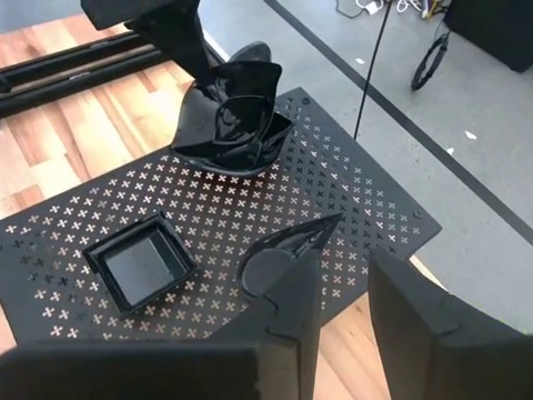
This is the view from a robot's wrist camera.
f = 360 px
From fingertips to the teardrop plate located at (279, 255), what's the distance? approx. 0.182 meters
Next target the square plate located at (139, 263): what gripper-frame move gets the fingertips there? left 0.142 meters; down 0.082 meters; forward 0.140 meters
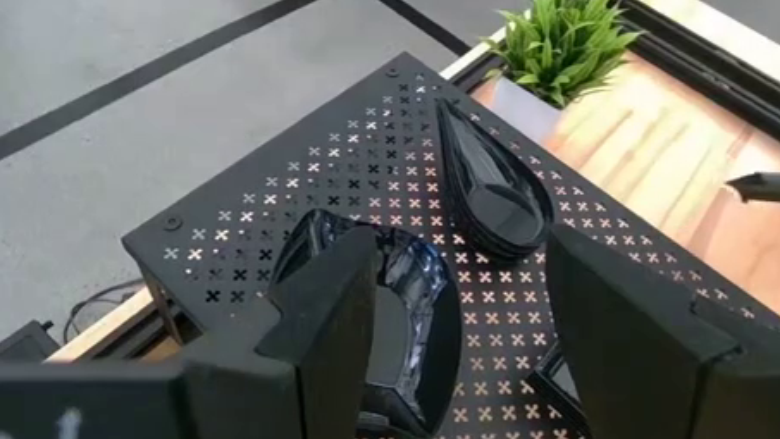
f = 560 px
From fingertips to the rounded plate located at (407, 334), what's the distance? approx. 0.154 meters
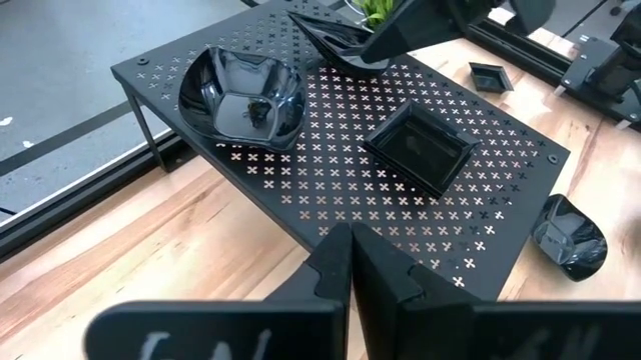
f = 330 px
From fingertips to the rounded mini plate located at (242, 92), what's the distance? approx. 0.180 meters
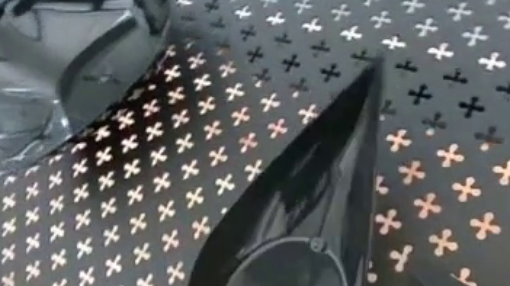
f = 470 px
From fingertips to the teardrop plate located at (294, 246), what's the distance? approx. 0.028 meters
